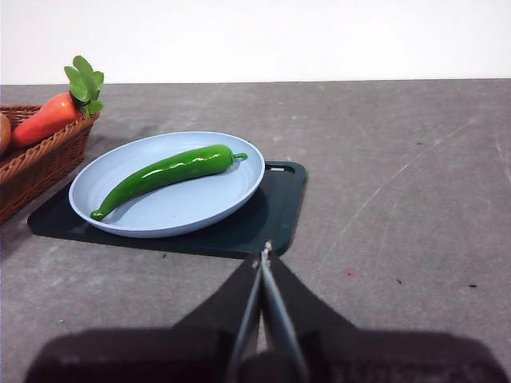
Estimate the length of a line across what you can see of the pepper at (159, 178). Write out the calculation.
Physical size ≈ 14.1 cm
Edges: (103, 201), (230, 150)
Size in the image = sqrt((230 - 103)^2 + (201 - 150)^2) = 137 px
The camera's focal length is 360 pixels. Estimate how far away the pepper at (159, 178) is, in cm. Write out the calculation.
Distance = focal length * physical size / size in the image = 360 * 14.1 / 137 = 37.1 cm
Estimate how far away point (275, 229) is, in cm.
33.4
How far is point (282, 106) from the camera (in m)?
0.61
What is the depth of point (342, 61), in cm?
68.3
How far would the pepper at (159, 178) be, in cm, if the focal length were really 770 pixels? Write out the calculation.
Distance = focal length * physical size / size in the image = 770 * 14.1 / 137 = 79.2 cm
